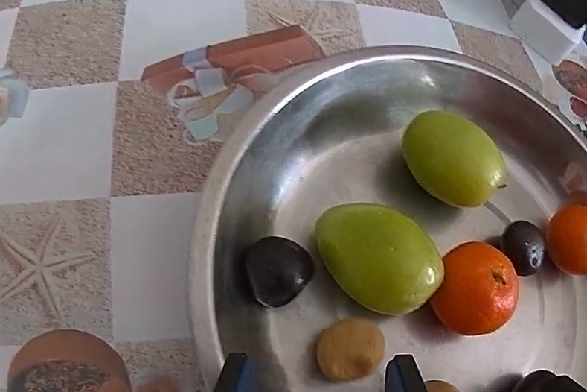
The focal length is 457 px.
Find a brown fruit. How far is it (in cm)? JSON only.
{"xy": [350, 351], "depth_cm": 16.7}
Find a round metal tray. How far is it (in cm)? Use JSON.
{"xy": [352, 138], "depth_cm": 21.4}
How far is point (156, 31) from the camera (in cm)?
21.1
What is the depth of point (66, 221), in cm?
17.4
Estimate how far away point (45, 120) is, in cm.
18.4
